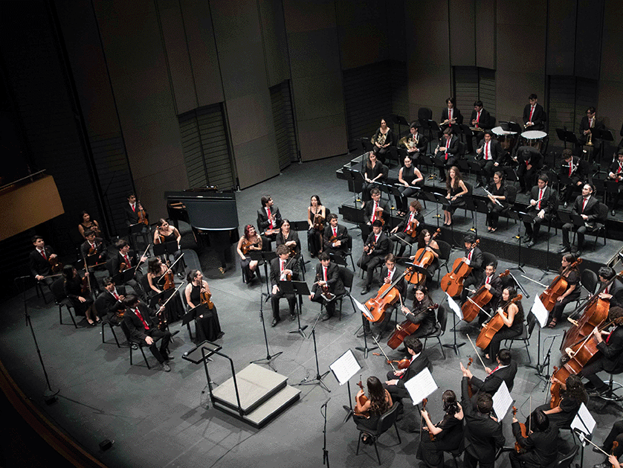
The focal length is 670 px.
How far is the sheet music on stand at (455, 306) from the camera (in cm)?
939.8
